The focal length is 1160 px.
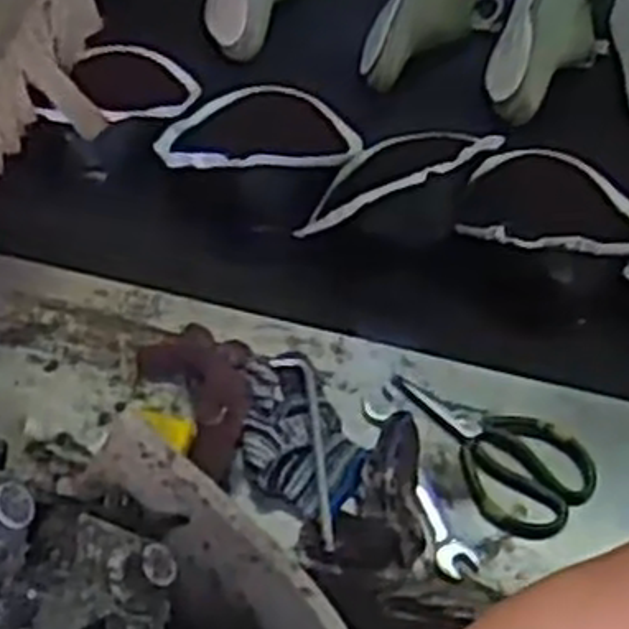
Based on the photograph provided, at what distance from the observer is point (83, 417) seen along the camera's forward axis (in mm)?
956

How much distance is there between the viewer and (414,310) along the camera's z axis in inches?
40.75

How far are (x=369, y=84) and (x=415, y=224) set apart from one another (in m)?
0.270

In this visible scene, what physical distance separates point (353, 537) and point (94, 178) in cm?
43.5

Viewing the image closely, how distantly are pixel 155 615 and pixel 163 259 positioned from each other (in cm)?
37.9

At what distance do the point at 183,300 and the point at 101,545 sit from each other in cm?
28.8

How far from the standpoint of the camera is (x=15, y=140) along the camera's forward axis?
41.94 inches

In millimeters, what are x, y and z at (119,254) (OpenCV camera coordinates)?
(-180, -55, 1070)

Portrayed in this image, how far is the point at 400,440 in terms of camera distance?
0.909 meters

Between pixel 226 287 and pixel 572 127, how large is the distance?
1.294 ft

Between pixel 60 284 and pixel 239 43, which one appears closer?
pixel 60 284

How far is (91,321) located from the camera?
3.300ft

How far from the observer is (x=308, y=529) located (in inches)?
34.76

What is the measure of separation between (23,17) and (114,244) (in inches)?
8.54

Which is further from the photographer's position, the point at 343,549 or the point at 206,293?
the point at 206,293

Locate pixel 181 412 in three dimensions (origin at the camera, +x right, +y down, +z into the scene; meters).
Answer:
(-0.110, 0.081, 0.965)

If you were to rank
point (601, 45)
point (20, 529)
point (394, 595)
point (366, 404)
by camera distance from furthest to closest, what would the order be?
point (601, 45) → point (366, 404) → point (394, 595) → point (20, 529)

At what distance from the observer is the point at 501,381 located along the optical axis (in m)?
0.985

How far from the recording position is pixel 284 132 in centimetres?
117.1

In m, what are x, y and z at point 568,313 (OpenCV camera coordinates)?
(0.227, -0.001, 1.041)

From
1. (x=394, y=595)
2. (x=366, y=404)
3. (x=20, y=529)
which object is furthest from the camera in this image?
(x=366, y=404)

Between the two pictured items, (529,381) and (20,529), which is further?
(529,381)

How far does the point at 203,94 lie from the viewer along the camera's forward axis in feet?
3.972
